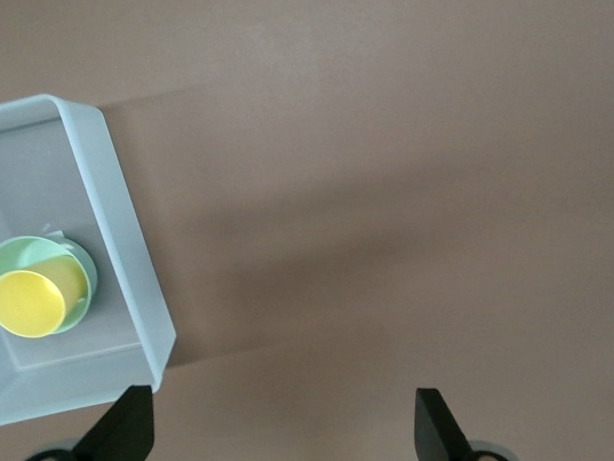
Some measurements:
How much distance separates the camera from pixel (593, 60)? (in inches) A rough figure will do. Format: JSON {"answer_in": 20}
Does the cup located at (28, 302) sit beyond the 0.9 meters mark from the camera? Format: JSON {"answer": false}
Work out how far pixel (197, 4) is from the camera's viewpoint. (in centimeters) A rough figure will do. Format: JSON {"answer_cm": 49}
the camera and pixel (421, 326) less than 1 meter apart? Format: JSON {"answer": true}
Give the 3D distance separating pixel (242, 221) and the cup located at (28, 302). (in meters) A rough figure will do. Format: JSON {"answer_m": 0.25}
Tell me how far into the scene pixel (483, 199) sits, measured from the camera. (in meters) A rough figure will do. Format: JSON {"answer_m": 0.55}
